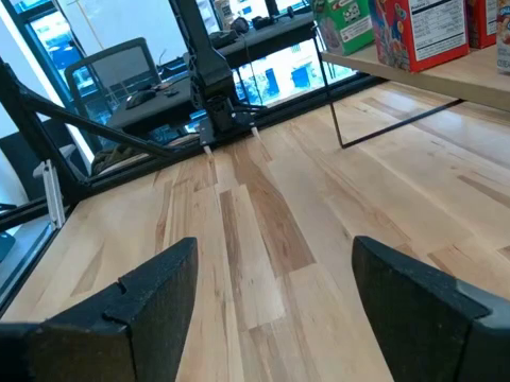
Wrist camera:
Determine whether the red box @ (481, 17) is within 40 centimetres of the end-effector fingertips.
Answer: yes
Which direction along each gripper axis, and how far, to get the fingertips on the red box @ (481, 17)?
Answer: 15.8 centimetres right, then 8.6 centimetres up, then 17.8 centimetres forward
